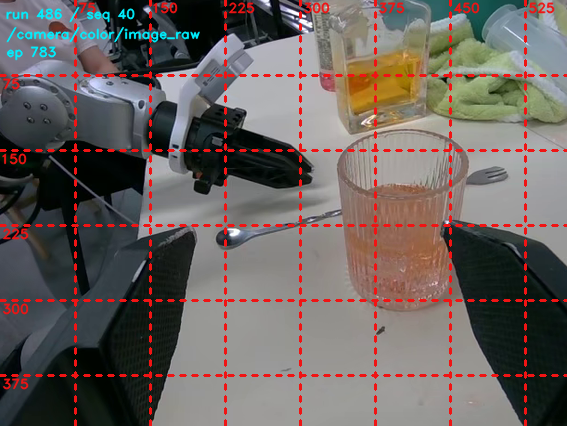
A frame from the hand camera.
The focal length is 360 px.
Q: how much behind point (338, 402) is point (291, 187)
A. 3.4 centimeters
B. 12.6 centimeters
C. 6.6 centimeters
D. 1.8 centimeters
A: B. 12.6 centimeters
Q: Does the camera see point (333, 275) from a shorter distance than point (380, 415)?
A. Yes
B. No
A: B. No
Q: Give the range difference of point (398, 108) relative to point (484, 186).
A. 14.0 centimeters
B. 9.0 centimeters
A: B. 9.0 centimeters
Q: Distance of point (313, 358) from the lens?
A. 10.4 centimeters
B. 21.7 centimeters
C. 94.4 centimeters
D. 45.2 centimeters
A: B. 21.7 centimeters
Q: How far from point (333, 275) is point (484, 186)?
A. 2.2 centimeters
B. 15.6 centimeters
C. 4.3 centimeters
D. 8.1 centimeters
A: B. 15.6 centimeters
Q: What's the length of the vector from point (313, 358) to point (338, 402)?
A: 2.9 centimeters
